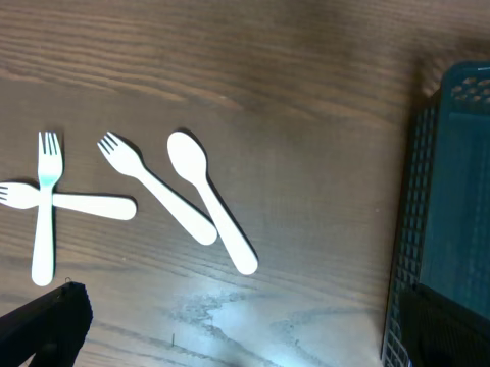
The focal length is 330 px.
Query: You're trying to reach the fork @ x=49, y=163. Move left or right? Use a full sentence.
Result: Relative to the end effector, the fork @ x=49, y=163 falls on the left.
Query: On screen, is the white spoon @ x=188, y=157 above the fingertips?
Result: Yes.
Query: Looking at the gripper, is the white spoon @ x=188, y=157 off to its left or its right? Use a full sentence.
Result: For alignment with the white spoon @ x=188, y=157, the direction of travel is left.
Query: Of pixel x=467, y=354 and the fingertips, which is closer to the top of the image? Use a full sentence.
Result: The fingertips are nearer the top of the image than pixel x=467, y=354.
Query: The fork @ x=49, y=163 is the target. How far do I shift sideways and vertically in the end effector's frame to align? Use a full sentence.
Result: The in-plane displacement from the gripper axis to the fork @ x=49, y=163 amounts to 0.201 m to the left and 0.062 m down.
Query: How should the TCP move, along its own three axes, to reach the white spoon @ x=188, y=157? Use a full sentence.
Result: In the end effector's own frame, reaching the white spoon @ x=188, y=157 takes a move of 0.052 m to the left, 0.053 m down and 0.247 m forward.
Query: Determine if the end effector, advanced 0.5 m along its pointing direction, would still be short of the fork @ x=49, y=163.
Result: No
